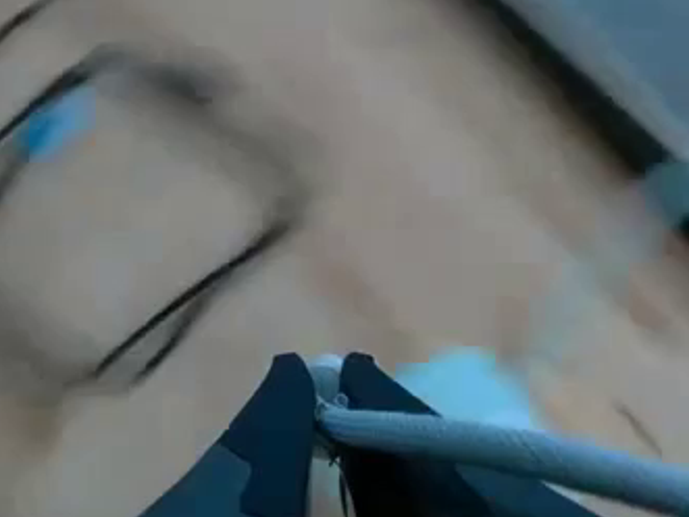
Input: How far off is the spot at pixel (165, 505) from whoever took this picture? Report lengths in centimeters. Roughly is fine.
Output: 6 cm
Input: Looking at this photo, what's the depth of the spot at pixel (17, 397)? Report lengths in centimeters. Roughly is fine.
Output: 32 cm
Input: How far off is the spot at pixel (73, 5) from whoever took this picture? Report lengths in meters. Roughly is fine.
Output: 0.39 m
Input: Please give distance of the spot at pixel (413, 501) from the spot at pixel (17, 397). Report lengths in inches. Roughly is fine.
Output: 12 in
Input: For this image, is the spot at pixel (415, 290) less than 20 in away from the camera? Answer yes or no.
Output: yes
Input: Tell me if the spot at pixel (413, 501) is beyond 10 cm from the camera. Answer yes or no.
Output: no
